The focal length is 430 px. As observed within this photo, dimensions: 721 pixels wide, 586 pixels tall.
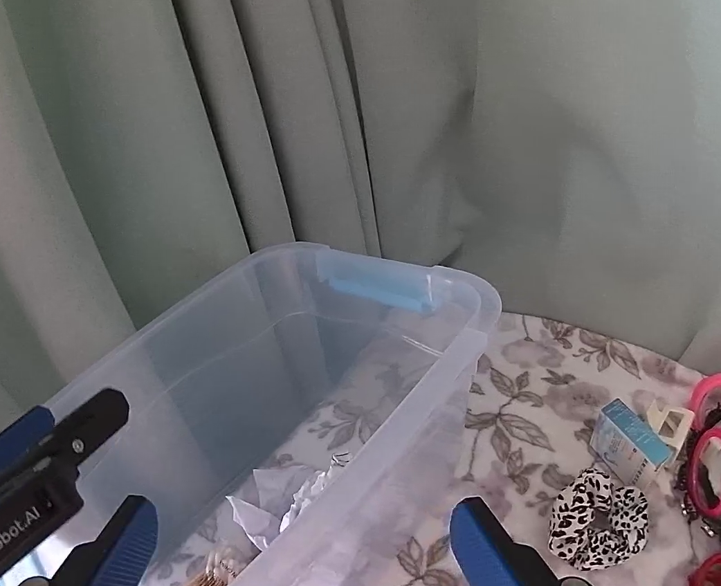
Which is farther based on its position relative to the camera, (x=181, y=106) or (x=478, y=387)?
(x=478, y=387)

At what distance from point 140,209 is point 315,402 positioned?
0.244m

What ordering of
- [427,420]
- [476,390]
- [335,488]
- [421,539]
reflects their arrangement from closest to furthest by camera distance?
[335,488]
[427,420]
[421,539]
[476,390]

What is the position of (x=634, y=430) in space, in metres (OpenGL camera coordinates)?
(0.218, -0.092, -0.270)

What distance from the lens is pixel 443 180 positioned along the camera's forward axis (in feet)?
1.508

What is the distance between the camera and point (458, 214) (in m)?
0.492

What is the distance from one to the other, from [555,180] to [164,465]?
0.428 m

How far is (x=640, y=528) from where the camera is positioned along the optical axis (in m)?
0.208

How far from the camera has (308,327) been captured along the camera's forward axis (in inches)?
14.79

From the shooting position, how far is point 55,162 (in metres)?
0.208

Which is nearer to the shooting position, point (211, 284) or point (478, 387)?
point (211, 284)

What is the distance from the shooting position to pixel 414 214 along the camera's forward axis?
48.3 cm

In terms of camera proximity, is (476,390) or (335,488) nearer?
(335,488)

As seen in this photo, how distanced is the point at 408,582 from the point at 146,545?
0.225m

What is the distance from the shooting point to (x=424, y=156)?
43.9 cm

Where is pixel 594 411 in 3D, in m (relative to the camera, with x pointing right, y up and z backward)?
(0.223, -0.097, -0.346)

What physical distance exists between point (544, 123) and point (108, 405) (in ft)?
1.285

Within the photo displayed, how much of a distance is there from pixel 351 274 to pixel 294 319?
85mm

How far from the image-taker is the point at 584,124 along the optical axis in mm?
317

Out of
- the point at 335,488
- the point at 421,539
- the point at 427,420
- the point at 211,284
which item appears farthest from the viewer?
the point at 211,284

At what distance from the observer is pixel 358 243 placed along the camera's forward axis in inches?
18.48

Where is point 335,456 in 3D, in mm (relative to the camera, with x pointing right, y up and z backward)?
(-20, -140, -348)

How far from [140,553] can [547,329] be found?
1.493 feet
